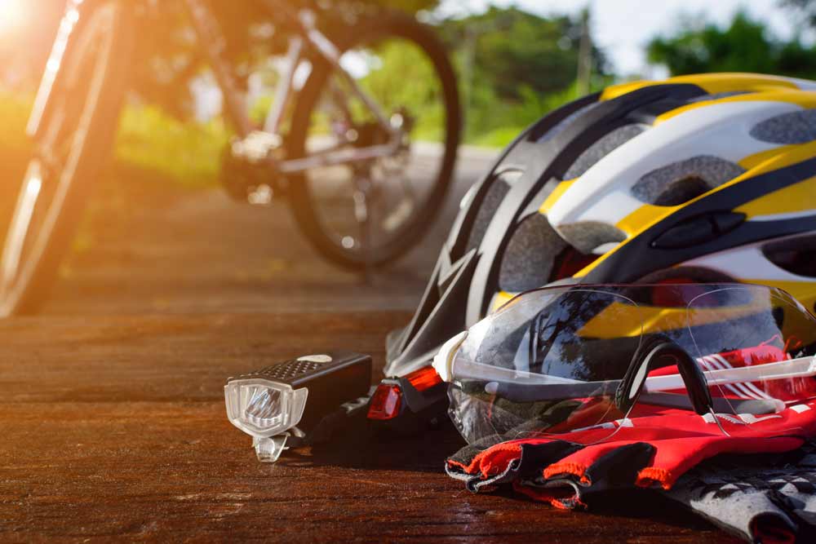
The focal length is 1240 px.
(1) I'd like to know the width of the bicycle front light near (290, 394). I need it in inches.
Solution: 1.3 in
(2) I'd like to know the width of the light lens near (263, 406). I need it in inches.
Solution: 1.4 in
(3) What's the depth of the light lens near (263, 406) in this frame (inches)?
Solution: 22.6 in
